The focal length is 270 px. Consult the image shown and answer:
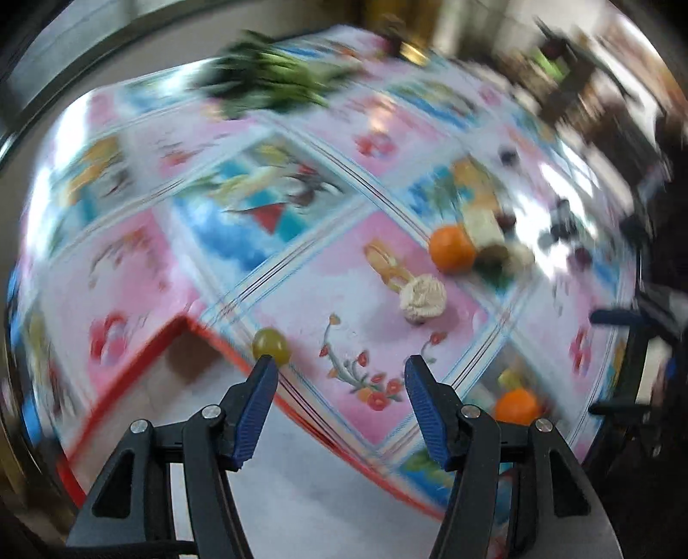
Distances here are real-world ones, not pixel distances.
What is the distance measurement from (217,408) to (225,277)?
12.4cm

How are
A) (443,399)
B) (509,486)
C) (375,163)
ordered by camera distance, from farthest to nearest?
(375,163), (509,486), (443,399)

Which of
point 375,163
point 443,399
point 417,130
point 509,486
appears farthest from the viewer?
point 417,130

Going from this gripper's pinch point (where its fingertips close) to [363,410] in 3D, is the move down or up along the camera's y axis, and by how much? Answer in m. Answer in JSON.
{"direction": "down", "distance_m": 0.041}

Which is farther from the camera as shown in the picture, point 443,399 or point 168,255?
point 168,255

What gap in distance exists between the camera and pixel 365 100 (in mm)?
272

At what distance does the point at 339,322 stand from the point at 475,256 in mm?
111

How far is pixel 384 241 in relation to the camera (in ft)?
0.650

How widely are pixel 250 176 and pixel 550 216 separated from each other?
0.328m

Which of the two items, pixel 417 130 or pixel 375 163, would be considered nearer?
pixel 375 163

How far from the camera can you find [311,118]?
0.251m

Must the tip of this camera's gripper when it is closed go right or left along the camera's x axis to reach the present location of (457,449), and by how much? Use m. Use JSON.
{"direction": "right", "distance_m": 0.033}

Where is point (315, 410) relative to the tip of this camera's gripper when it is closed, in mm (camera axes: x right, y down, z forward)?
(-16, 40, 24)

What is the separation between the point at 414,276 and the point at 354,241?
0.169ft

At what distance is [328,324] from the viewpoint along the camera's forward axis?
17.4 cm

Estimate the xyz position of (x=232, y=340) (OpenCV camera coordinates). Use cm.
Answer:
(-7.3, 3.4, 16.6)

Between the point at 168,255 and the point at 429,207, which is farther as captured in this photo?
the point at 429,207

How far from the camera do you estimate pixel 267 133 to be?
0.782 ft

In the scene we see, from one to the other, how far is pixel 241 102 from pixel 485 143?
31.6 cm

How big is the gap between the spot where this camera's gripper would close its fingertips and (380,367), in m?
0.046

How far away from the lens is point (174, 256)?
18.4 centimetres

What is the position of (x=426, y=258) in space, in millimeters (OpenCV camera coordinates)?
(66, -25, 196)

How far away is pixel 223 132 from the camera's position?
0.238m

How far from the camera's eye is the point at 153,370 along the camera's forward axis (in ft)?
0.478

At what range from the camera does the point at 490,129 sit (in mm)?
277

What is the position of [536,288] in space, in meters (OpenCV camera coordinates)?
(0.179, -0.002, 0.195)

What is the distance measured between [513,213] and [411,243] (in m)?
0.132
